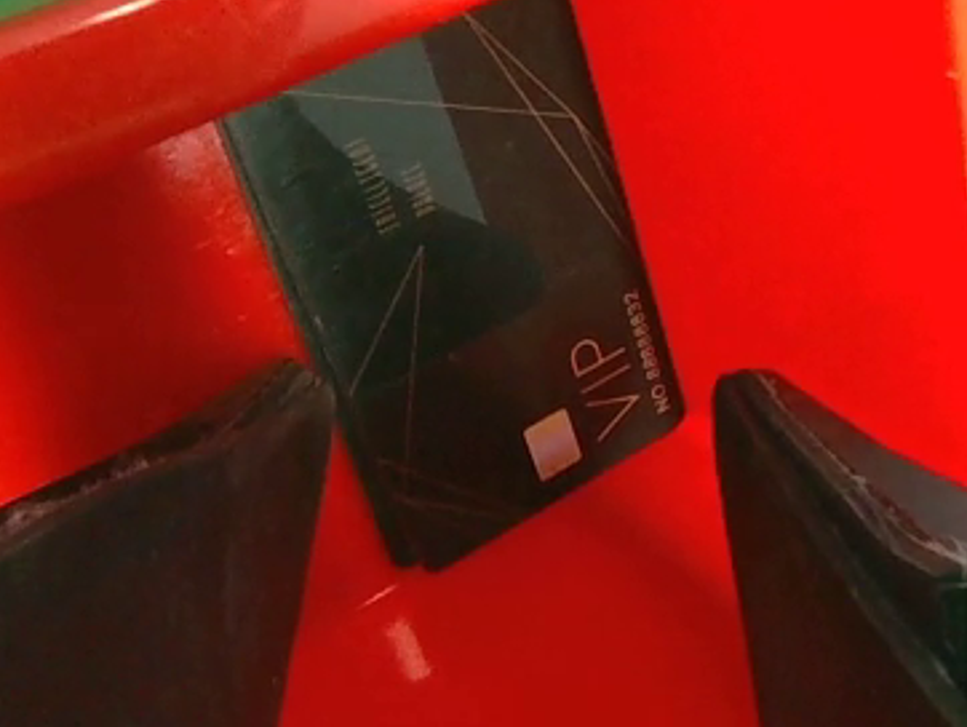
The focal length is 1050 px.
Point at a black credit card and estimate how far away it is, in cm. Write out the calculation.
Pixel: (434, 193)
Edges: (313, 343), (628, 218)
Apparent span = sqrt((628 - 313)^2 + (343 - 218)^2) = 339 px
True span ≈ 5.4 cm
Depth = focal length * true span / apparent span = 1050 * 5.4 / 339 = 16.7 cm
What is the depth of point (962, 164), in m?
0.104
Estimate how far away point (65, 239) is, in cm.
13.5
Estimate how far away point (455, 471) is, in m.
0.169
